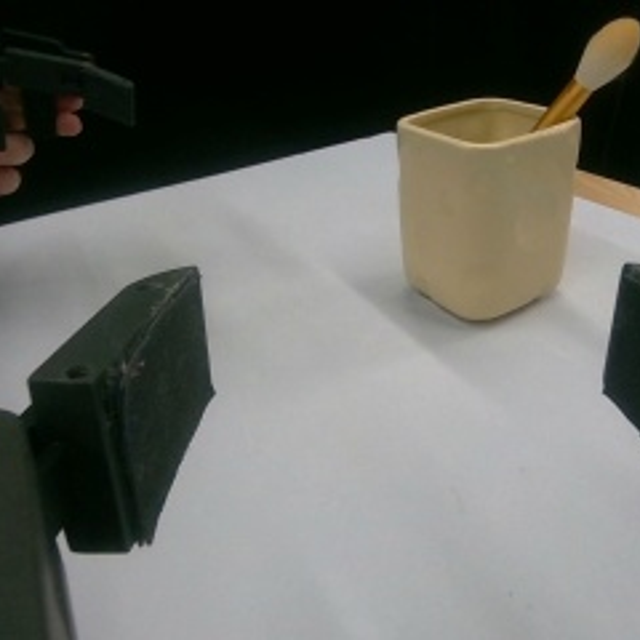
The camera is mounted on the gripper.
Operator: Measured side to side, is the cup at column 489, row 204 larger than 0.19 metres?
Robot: No
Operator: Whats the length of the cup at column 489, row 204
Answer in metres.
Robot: 0.140 metres
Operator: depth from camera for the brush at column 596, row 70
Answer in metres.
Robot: 0.298 metres
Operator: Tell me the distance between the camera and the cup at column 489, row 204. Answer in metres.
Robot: 0.303 metres
